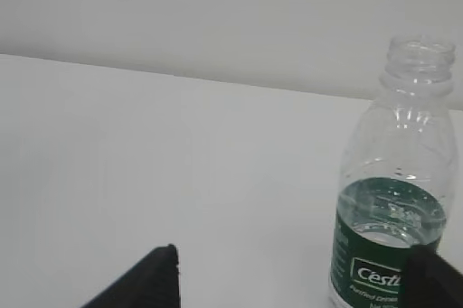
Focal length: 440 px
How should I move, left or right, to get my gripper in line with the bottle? right
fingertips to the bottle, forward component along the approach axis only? 8.8 cm
